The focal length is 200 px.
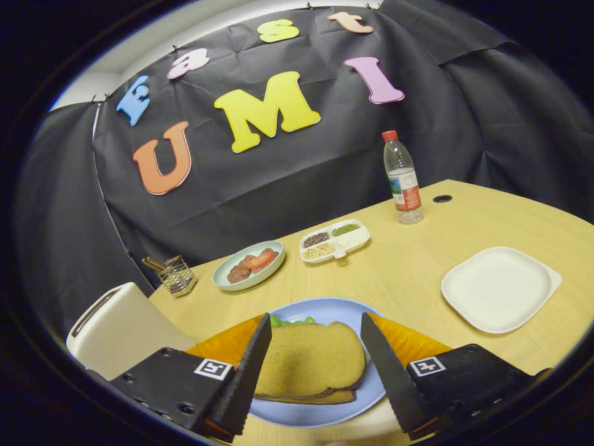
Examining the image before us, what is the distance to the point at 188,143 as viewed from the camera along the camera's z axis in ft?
2.26

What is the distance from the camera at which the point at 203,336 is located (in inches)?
11.25

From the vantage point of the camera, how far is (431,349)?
0.225 feet

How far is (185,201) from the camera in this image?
0.74 metres

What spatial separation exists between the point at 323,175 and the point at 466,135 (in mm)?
690

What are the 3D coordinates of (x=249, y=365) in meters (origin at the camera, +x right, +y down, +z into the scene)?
(-0.028, 0.085, 0.079)

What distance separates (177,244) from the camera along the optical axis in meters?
0.79

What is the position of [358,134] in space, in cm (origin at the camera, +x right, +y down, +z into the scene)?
(21.8, -37.8, 66.3)

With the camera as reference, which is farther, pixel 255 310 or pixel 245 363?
pixel 255 310

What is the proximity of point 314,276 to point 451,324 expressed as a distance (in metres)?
0.26

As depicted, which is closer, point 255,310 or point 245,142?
point 255,310

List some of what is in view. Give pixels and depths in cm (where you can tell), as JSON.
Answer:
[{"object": "worktop", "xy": [417, 274], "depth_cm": 25.7}, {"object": "bread slice", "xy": [310, 363], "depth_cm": 14.3}, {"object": "toaster", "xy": [118, 331]}, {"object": "bottle", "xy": [402, 178], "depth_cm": 37.6}]

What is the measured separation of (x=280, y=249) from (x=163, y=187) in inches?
24.62

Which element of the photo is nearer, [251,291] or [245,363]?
[245,363]

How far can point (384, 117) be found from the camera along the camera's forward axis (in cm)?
63.0

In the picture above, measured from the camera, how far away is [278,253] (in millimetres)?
501

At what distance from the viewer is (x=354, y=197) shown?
0.75 metres

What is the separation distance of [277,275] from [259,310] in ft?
0.38
